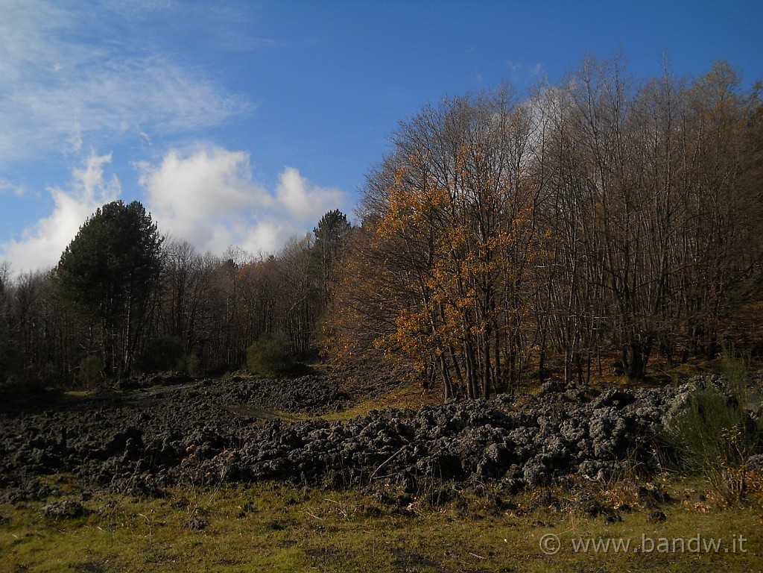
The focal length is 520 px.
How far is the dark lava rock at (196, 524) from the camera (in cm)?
731.2
